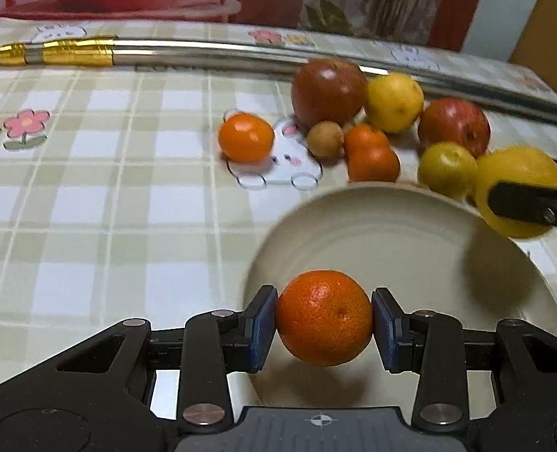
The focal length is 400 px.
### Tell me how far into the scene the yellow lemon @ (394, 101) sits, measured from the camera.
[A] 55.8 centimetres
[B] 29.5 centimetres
[B]

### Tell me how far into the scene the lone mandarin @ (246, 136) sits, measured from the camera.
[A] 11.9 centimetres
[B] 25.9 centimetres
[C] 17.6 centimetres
[B]

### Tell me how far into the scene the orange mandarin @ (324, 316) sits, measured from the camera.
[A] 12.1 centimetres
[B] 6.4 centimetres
[A]

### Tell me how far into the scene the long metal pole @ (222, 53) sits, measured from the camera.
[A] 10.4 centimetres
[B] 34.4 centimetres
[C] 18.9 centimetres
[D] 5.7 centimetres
[B]

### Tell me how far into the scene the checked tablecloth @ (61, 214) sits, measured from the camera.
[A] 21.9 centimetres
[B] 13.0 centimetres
[A]

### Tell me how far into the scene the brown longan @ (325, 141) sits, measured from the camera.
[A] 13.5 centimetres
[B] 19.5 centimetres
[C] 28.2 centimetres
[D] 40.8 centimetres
[C]

